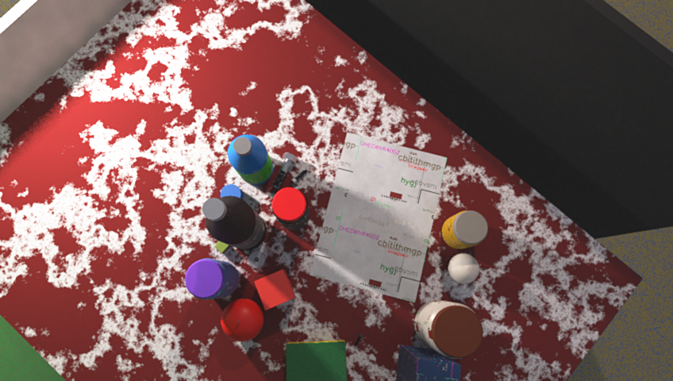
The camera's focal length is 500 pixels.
<question>Compute the depth of the bottle at (250, 159) in camera coordinates.
(A) 167.5 cm
(B) 85.6 cm</question>
<answer>B</answer>
<question>Compute the depth of the gear at (260, 259) in camera coordinates.
(A) 11.5 cm
(B) 23.3 cm
(C) 47.2 cm
(D) 95.6 cm</question>
<answer>D</answer>
<question>Compute the depth of pixel (258, 301) in camera coordinates.
(A) 48.8 cm
(B) 95.1 cm</question>
<answer>B</answer>
<question>Compute the depth of pixel (50, 179) in camera coordinates.
(A) 66.8 cm
(B) 98.5 cm</question>
<answer>B</answer>
<question>Compute the depth of pixel (355, 268) in camera coordinates.
(A) 59.5 cm
(B) 96.6 cm</question>
<answer>B</answer>
<question>Compute the depth of the jar at (464, 229) in camera coordinates.
(A) 88.9 cm
(B) 41.6 cm</question>
<answer>A</answer>
